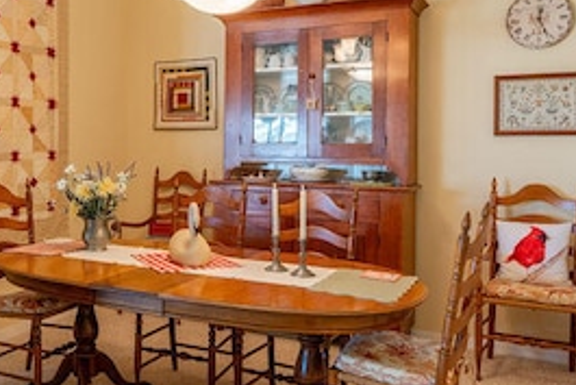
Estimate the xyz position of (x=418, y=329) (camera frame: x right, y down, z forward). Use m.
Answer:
(0.75, 0.81, 4.49)

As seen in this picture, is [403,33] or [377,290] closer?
[377,290]

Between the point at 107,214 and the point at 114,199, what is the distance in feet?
0.25

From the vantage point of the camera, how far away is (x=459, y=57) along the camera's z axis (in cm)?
421

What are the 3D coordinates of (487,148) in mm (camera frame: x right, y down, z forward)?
(1107, -271, 4208)

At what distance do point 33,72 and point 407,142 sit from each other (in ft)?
7.50

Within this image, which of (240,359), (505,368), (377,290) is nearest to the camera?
(377,290)

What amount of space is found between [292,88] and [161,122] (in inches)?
44.5

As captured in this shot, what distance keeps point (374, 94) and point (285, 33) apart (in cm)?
67

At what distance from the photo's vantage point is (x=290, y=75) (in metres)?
4.30

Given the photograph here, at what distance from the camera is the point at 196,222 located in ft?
9.25

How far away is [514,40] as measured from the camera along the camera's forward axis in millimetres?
4095

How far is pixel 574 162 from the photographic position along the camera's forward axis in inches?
161

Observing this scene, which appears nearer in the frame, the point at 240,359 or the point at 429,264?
the point at 240,359

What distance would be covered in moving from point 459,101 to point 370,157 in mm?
625

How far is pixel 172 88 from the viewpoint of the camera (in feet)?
15.9

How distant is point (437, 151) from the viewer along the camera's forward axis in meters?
4.30

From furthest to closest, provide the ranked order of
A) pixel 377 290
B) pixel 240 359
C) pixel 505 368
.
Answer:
pixel 505 368 > pixel 240 359 > pixel 377 290

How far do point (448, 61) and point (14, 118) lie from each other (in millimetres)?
2627

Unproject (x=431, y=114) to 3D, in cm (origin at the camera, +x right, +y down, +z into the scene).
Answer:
(82, -48, 429)

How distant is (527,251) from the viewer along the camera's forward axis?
3906 millimetres

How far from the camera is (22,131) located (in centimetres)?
394

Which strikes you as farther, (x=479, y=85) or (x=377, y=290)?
(x=479, y=85)
